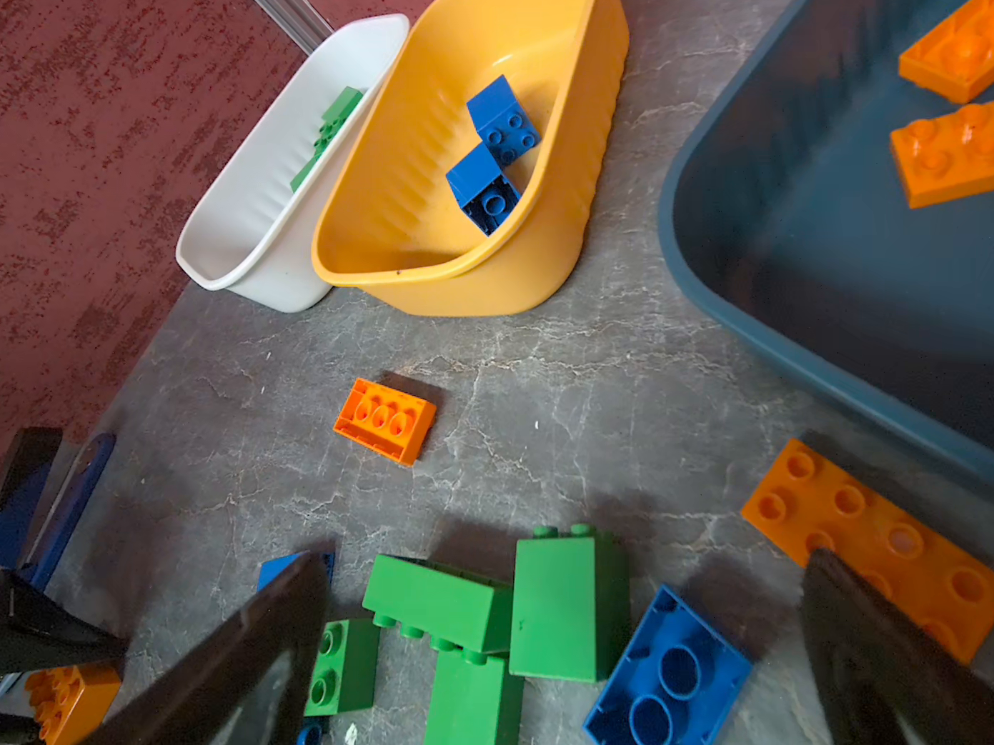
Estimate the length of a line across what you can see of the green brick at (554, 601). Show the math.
Real span ≈ 4.1 cm
Edges: (514, 599), (629, 605)
Span in the image = √((629 − 514)² + (605 − 599)²) = 115 px
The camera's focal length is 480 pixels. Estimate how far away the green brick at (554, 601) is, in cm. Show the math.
Distance = focal length × real span / span in the image = 480 × 4.1 / 115 = 17.1 cm
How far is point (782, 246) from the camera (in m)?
0.207
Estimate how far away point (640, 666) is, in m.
0.155
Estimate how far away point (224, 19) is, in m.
0.580
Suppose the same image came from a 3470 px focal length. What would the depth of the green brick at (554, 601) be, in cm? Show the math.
Distance = focal length × real span / span in the image = 3470 × 4.1 / 115 = 123.7 cm
